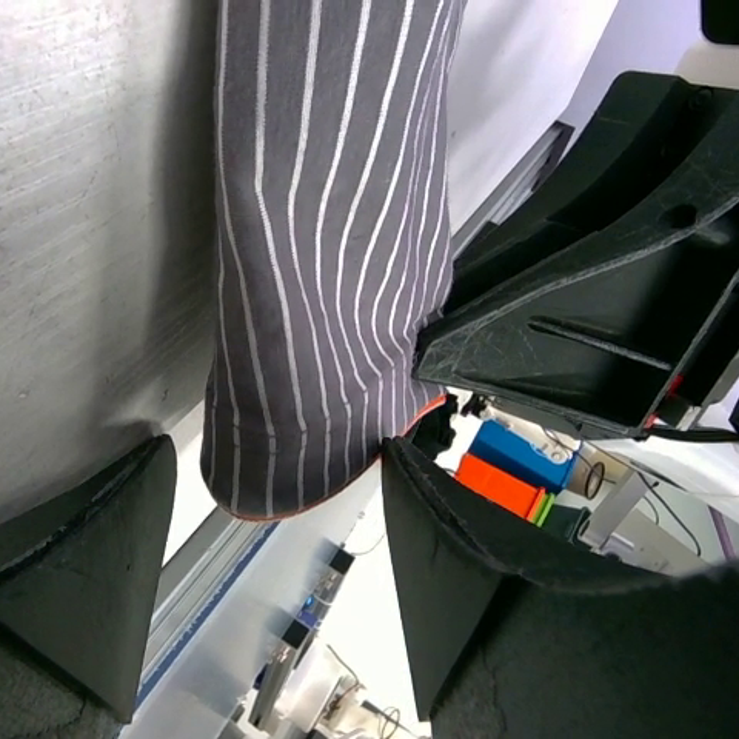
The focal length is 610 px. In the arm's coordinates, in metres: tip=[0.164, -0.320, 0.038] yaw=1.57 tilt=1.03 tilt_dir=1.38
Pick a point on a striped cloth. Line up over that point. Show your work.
Striped cloth: at (334, 270)
Spot straight below the gripper: (278, 446)
Error right in the image ≈ 0.026 m
Error up in the image ≈ 0.038 m
Image right, in the arm's axes = (cos(yaw), sin(yaw)) = (cos(1.57), sin(1.57)) = (0.001, 1.000)
Image up, in the arm's axes = (-sin(yaw), cos(yaw)) = (-1.000, 0.001)
Move = error right * image right + error up * image up = 0.026 * (0.001, 1.000) + 0.038 * (-1.000, 0.001) = (-0.038, 0.026) m
New position = tip + move = (0.164, -0.320) + (-0.038, 0.026) = (0.126, -0.294) m
Distance to move = sqrt((-0.038)^2 + 0.026^2) = 0.046 m
Already lined up (within 0.02 m)? 0.046 >= 0.02, so no
